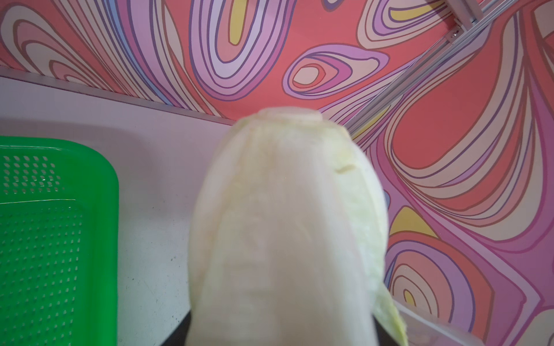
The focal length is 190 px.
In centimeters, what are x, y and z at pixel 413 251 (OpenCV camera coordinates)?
(35.1, 19.8, 50.3)

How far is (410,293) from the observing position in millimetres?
502

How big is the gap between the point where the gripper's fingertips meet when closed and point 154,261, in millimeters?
310

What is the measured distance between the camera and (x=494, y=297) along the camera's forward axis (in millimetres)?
377

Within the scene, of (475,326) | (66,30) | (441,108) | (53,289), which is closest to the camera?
(53,289)

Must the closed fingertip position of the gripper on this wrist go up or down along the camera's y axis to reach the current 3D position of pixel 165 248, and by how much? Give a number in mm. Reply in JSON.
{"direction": "down", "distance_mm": 74}

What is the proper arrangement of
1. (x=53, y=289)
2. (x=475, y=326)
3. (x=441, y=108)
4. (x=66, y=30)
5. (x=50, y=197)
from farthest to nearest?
(x=441, y=108), (x=475, y=326), (x=66, y=30), (x=50, y=197), (x=53, y=289)

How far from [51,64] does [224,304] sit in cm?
55.0

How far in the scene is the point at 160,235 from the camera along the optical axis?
1.093ft

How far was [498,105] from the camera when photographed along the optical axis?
396mm

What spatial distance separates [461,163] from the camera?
0.44m

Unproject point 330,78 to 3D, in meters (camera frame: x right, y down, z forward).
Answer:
(0.140, -0.229, 0.519)

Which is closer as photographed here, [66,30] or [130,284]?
[130,284]

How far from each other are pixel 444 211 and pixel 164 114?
688 millimetres

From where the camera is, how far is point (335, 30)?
419 mm

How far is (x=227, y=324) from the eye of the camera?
60 millimetres

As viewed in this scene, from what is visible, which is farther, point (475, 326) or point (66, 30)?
point (475, 326)

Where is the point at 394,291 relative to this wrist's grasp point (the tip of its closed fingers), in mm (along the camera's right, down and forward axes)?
(323, 266, 443)

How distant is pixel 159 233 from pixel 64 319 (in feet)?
0.43

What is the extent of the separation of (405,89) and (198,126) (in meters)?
0.57

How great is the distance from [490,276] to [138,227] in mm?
666

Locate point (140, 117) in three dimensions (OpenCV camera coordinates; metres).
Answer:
(-0.296, -0.105, 0.415)

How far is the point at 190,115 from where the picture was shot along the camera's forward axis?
49.1cm

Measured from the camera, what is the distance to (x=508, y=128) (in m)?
0.38

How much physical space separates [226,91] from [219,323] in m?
0.50

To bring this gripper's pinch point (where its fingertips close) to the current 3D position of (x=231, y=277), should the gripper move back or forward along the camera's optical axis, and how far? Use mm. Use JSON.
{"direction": "back", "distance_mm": 28}

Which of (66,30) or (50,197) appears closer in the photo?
(50,197)
